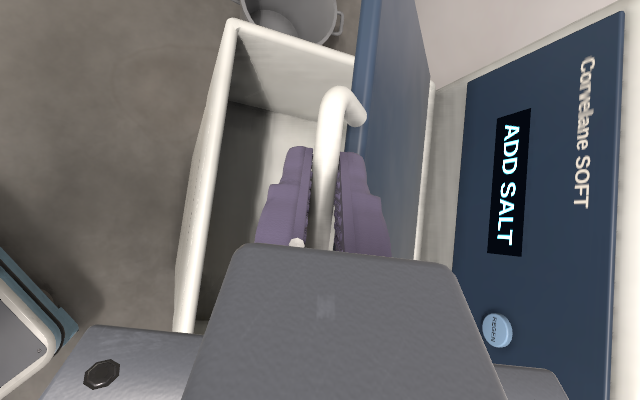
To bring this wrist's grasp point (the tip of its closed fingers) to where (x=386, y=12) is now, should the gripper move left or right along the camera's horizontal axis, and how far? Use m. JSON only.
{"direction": "right", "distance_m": 0.035}

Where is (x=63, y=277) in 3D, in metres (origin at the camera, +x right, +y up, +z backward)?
(-0.630, -0.190, -0.901)

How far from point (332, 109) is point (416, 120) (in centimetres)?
20.3

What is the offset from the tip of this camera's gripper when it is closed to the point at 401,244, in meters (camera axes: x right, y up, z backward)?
(0.066, -0.053, -0.138)

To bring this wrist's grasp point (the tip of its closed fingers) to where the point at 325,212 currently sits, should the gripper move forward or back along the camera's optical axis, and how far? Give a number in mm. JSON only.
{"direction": "back", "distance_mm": 22}

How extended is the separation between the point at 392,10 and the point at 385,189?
107 mm

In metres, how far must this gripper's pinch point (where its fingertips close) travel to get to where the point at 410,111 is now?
0.160

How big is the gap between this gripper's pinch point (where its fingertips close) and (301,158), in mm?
20

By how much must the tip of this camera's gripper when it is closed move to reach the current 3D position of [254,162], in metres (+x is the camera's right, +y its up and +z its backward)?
(-0.100, 0.041, -0.382)

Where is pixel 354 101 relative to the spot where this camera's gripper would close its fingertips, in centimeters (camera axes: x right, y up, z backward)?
(1.4, 2.9, 0.2)

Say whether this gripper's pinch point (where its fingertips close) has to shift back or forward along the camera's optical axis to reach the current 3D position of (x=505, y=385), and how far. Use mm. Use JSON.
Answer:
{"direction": "back", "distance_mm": 107}

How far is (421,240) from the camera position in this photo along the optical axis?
40.4 cm

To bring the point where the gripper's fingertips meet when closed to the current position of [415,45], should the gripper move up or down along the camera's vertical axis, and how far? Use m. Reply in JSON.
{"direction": "up", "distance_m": 0.110}

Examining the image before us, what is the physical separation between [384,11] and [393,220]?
0.136 m

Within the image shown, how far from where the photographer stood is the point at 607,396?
219 millimetres

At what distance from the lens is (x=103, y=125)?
0.948m

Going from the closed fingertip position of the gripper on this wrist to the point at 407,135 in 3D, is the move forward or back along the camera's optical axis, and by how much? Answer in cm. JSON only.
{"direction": "forward", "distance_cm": 12.7}

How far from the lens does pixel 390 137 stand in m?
0.237

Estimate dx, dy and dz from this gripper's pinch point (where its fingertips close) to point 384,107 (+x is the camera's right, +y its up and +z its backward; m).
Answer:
(0.036, 0.039, -0.048)

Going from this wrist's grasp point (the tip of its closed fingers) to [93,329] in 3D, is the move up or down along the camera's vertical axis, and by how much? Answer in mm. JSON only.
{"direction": "down", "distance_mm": 37}
